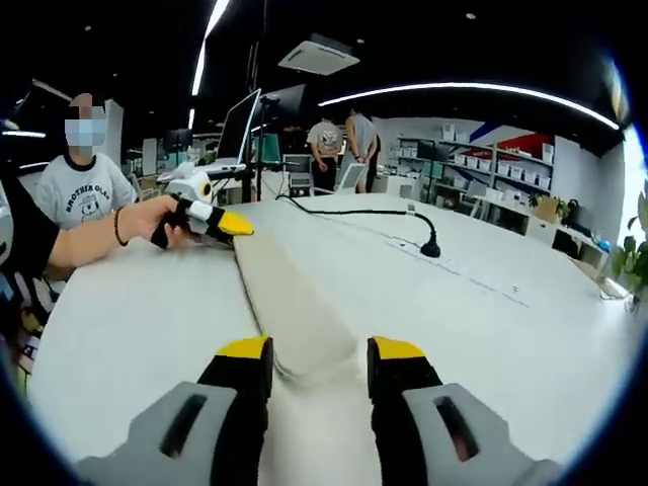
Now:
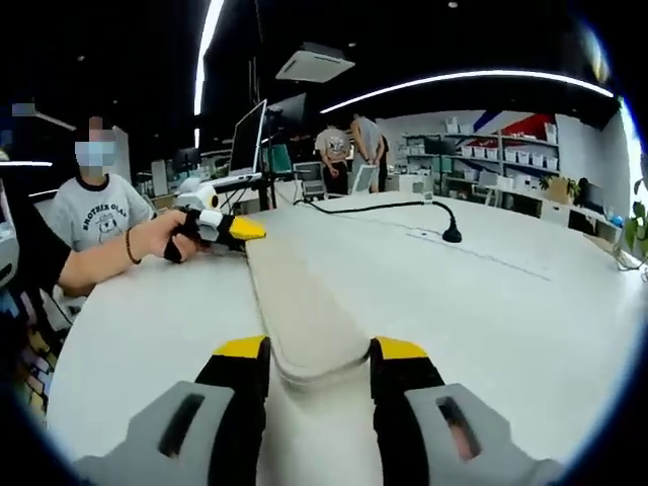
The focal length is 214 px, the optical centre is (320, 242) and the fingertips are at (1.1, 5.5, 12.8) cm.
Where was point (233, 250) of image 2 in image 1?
[220, 242]
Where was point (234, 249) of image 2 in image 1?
[221, 241]
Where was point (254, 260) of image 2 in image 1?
[243, 257]
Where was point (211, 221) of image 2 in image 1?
[201, 214]
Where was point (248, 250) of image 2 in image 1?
[236, 246]
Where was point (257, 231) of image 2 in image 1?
[245, 228]
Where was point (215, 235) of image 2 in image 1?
[204, 228]
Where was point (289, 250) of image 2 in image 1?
[275, 249]
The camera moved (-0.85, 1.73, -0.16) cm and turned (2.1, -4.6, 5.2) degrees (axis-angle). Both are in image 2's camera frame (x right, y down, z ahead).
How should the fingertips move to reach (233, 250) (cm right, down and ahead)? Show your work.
In image 1: (220, 242)
Lens distortion: too large to triangulate
Depth by eye: about 32.7 cm
Right of the camera: about -14.1 cm
Down from the camera: about 1.3 cm
From the fingertips = (right, down, depth) - fingertips = (-14.1, 1.3, 32.7) - (1.1, 5.5, 12.8) = (-15.2, -4.2, 19.9) cm
Between the fingers? no
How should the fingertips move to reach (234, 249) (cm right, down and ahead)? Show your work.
In image 1: (221, 241)
Lens distortion: small
Corrected for the turn = (221, 241) rotated by (-2.1, 4.6, -5.2) degrees = (242, 257)
Shift in x = 242 - 234 = 8 px, too small to triangulate
Depth by eye: about 32.3 cm
Right of the camera: about -13.8 cm
Down from the camera: about 1.1 cm
From the fingertips = (right, down, depth) - fingertips = (-13.8, 1.1, 32.3) - (1.1, 5.5, 12.8) = (-14.9, -4.4, 19.5) cm
Between the fingers? no
